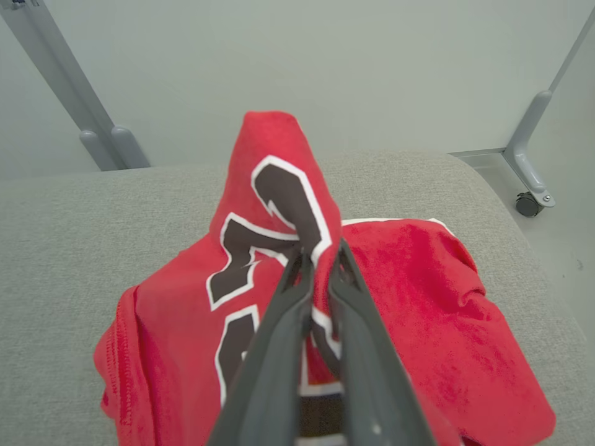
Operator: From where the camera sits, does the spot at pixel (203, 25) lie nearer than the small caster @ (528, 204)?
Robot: Yes.
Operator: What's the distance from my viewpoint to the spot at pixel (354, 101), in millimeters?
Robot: The camera is separated from the spot at pixel (354, 101) by 654 millimeters.
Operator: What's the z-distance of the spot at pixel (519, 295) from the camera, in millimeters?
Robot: Relative to the camera, the spot at pixel (519, 295) sits at a depth of 248 millimeters.
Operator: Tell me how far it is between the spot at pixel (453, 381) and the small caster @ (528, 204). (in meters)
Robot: Taking depth into account, the spot at pixel (453, 381) and the small caster @ (528, 204) are 0.753 meters apart.
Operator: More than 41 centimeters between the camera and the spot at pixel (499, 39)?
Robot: Yes.
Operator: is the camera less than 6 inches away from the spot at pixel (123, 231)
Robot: No.
